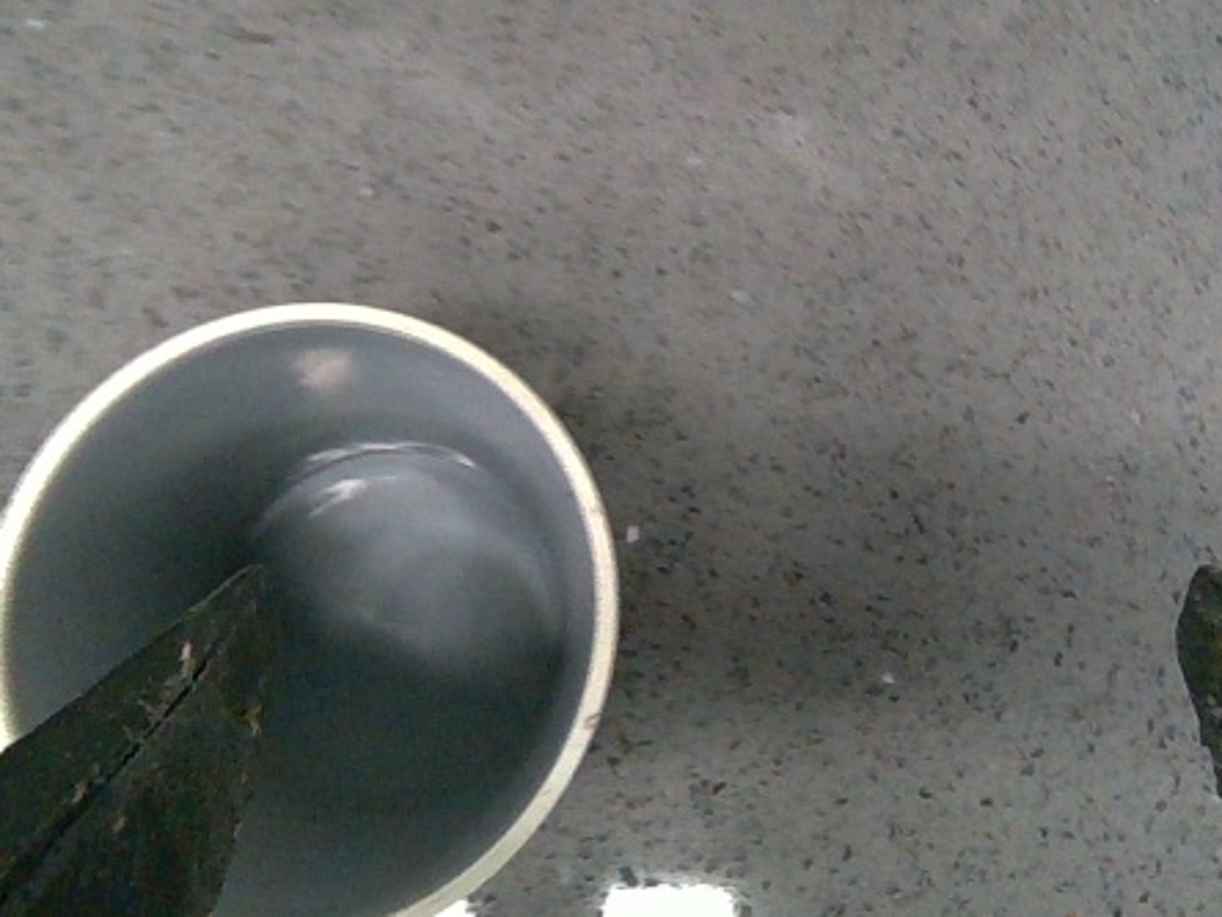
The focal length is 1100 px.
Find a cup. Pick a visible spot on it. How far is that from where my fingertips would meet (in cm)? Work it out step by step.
Where the fingertips would meet: at (704, 595), depth ≈ 10.0 cm
Cup: at (350, 447), depth ≈ 22.6 cm
Forward = object depth - fingertip depth = 22.6 - 10.0 = 12.6 cm
Right of the fingertips ≈ -6.3 cm
Down from the fingertips ≈ -0.2 cm
Distance = √(forward² + right² + down²) = √(12.6² + (-6.3)² + (-0.2)²) = 14.1 cm
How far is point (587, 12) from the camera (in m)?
0.277
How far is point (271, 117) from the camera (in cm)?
26.1
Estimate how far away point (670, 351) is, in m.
0.254
